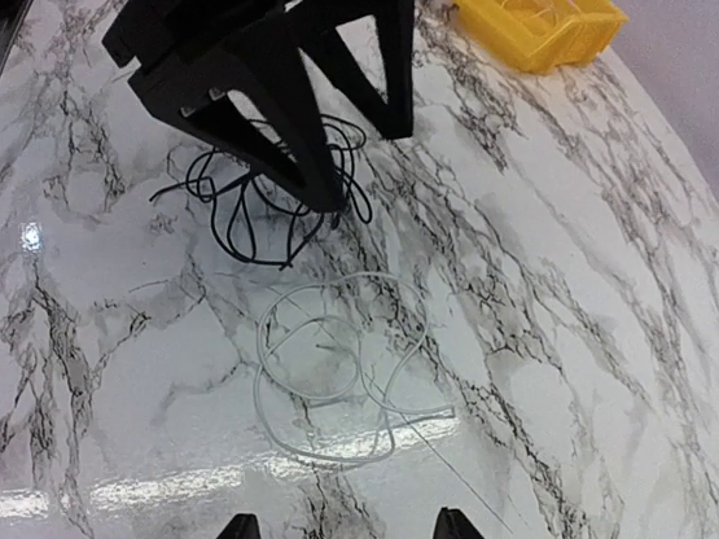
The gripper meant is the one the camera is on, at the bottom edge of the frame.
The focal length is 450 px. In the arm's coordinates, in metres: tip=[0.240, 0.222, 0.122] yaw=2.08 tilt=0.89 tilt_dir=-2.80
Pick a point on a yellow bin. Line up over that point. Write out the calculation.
Yellow bin: at (538, 35)
Going straight down, the gripper lands at: (299, 514)
Error right in the picture ≈ 0.194 m
Error up in the picture ≈ 0.367 m
Picture right, in the arm's axes = (cos(yaw), sin(yaw)) = (cos(2.08), sin(2.08)) = (-0.487, 0.873)
Picture up, in the arm's axes = (-sin(yaw), cos(yaw)) = (-0.873, -0.487)
Move = error right × picture right + error up × picture up = 0.194 × (-0.487, 0.873) + 0.367 × (-0.873, -0.487) = (-0.415, -0.009) m
Goal = tip + move = (0.240, 0.222) + (-0.415, -0.009) = (-0.175, 0.213) m
Length of the move = √((-0.415)² + (-0.009)²) = 0.415 m
Already lined up (within 0.02 m)? 0.415 ≥ 0.02, so no
